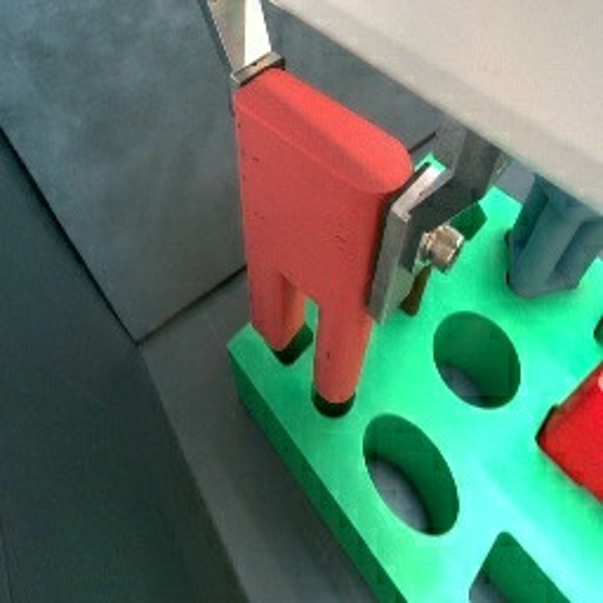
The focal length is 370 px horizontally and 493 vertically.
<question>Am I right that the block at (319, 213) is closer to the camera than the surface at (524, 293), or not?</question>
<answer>Yes.</answer>
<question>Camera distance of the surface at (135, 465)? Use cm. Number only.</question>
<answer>19.2</answer>
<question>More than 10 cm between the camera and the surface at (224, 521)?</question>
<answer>Yes.</answer>
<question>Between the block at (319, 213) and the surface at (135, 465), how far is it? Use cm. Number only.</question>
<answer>14.2</answer>
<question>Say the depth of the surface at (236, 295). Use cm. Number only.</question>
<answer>31.9</answer>
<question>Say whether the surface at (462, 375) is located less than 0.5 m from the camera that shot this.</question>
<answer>Yes.</answer>
